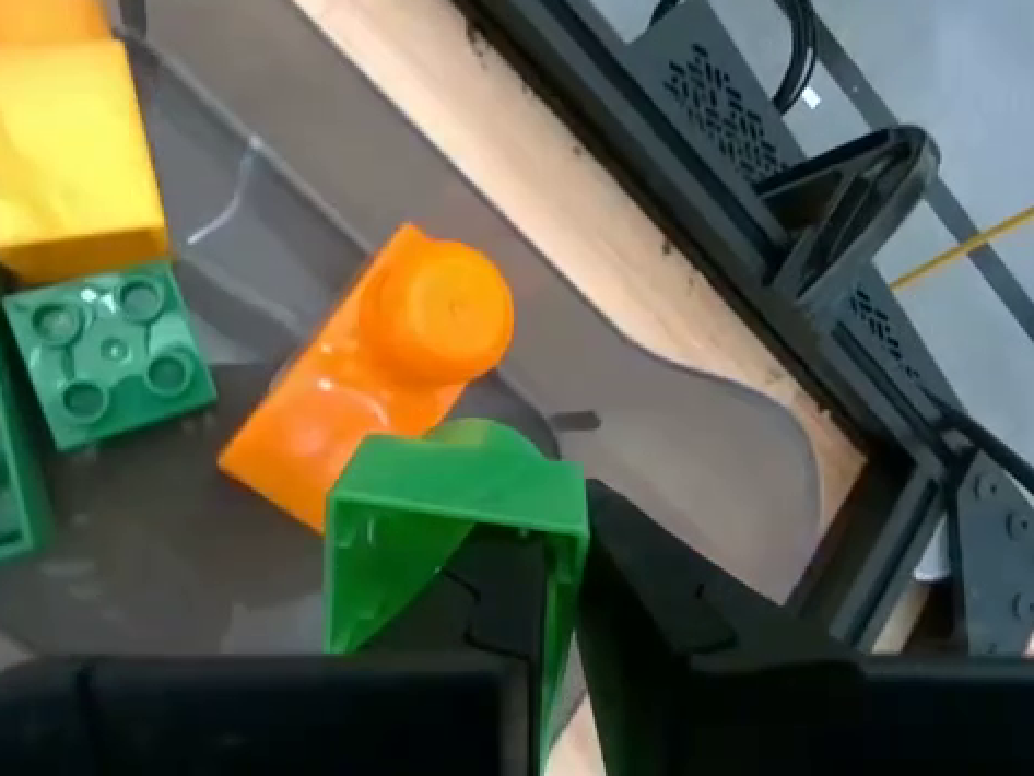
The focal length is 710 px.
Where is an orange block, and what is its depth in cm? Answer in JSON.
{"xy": [414, 337], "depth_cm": 13.0}
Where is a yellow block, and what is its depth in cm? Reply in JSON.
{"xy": [44, 101], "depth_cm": 12.9}
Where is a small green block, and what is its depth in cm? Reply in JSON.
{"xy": [427, 488], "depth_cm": 9.0}
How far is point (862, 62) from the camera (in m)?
1.48
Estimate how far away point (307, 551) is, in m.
0.18
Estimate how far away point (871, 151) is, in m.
0.23
